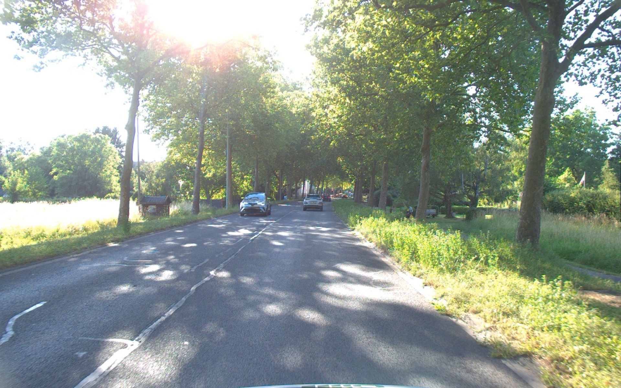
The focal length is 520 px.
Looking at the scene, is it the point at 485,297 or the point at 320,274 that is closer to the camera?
the point at 485,297

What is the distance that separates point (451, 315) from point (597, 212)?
33.7 meters

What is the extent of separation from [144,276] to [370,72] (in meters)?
15.8

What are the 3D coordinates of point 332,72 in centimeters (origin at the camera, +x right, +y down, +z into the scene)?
(72, -488, 2254)

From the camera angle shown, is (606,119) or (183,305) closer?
(183,305)

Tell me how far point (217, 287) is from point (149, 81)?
17.4 meters

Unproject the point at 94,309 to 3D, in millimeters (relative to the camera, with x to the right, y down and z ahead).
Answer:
(-2858, 1459, 6748)

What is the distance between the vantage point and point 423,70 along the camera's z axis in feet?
61.8

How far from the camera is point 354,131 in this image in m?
50.4

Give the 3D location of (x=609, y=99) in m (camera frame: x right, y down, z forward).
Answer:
(9.31, -2.77, 16.56)

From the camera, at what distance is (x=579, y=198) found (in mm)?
37891

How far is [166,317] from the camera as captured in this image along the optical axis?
628 centimetres

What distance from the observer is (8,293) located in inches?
300

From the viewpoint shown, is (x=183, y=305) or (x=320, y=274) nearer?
(x=183, y=305)

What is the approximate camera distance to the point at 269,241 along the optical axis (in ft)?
55.2

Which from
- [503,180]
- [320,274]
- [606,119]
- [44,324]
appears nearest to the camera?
[44,324]

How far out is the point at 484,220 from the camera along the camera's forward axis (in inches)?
1591

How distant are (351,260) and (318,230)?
989cm

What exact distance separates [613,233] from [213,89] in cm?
2319

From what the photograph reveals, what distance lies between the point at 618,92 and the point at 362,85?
43.5 feet

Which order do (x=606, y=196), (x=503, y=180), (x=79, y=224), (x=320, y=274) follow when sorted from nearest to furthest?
(x=320, y=274) → (x=79, y=224) → (x=606, y=196) → (x=503, y=180)

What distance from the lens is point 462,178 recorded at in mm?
52256

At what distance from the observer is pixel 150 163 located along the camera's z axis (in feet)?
258
